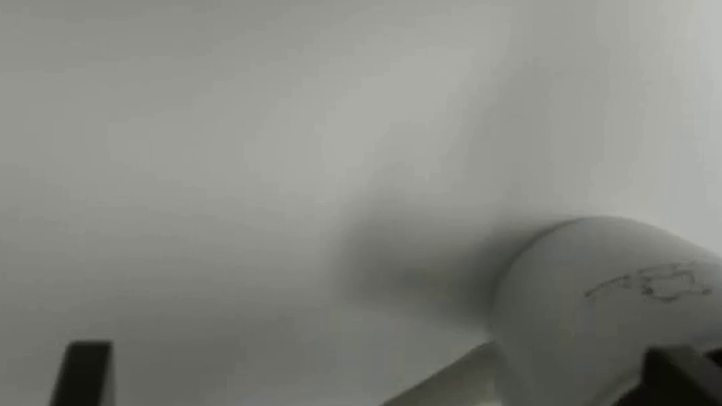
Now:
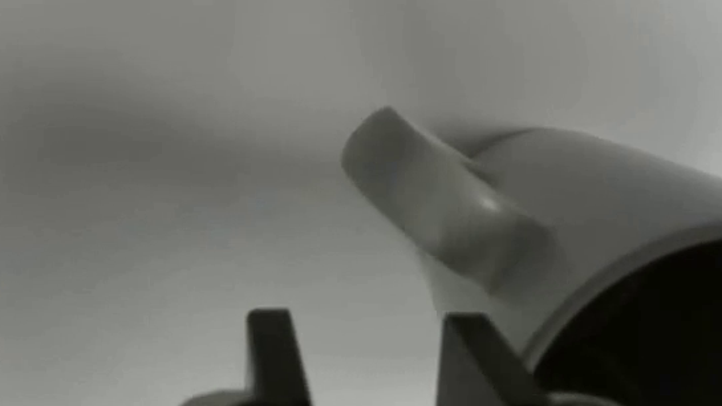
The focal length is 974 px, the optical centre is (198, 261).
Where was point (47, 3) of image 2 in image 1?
out of view
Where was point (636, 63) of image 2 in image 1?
[301, 281]
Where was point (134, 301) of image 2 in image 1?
out of view
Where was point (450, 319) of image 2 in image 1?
on the gripper
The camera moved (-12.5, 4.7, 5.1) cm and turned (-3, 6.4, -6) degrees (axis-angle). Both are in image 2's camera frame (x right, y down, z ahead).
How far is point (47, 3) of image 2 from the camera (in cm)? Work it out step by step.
Same point in image 1: out of view, so can't triangulate
Depth ≈ 27.8 cm
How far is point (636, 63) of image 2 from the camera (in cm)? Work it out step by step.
Same point in image 1: (301, 281)
Lens distortion: small
Without the rotation = (301, 281) rotated by (3, -6.4, 6) degrees = (192, 235)
Parallax in x = 192 - 636 = -444 px
Pixels from centre = 192 - 198 = -6 px
Depth = (focal length × move right - pixels from centre × move ahead) / parallax = (974 × (-12.5) - (-6) × 5.1) / (-444) = (-12175 - (-30.6)) / (-444) = -12144.4 / (-444) = 27.4 cm
